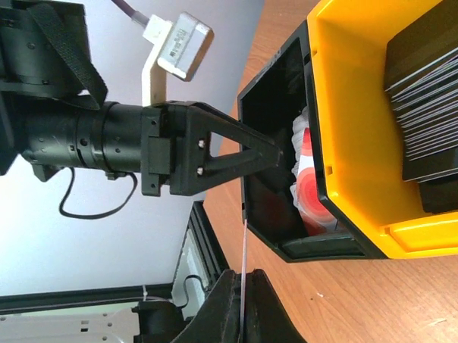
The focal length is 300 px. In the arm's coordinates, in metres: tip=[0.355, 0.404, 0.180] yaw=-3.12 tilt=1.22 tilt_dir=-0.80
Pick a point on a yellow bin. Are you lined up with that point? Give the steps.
Yellow bin: pixel (351, 32)
Going straight down, the gripper lands: right of the picture
Error right in the picture: about -0.035 m
Error up in the picture: about 0.171 m
Picture right, in the arm's axes = (cos(yaw), sin(yaw)) = (cos(-3.12), sin(-3.12)) = (-1.000, -0.022)
Picture up, in the arm's axes = (-sin(yaw), cos(yaw)) = (0.022, -1.000)
Move = error right * picture right + error up * picture up = -0.035 * (-1.000, -0.022) + 0.171 * (0.022, -1.000) = (0.039, -0.170) m
Target = tip + move = (0.355, 0.404) + (0.039, -0.170) = (0.394, 0.234) m
Distance to move = sqrt(0.039^2 + (-0.170)^2) = 0.174 m
Lined up (within 0.02 m)? 0.174 >= 0.02, so no
